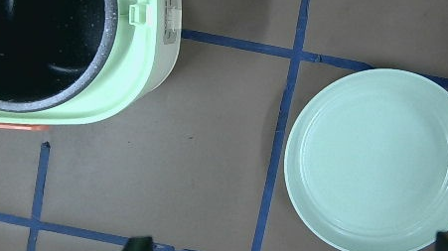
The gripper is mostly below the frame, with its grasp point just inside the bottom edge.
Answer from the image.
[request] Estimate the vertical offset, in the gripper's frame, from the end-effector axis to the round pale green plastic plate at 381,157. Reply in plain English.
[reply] The up/down move of the end effector in its own frame that lines it up with the round pale green plastic plate at 381,157 is 5.8 centimetres down.
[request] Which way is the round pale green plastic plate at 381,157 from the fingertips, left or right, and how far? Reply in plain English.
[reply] With respect to the gripper tips, the lateral displacement of the round pale green plastic plate at 381,157 is 12.0 centimetres to the right.
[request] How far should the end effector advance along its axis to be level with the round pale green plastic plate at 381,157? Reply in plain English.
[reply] For the fingertips to be even with the round pale green plastic plate at 381,157, the arm must advance 32.7 centimetres.
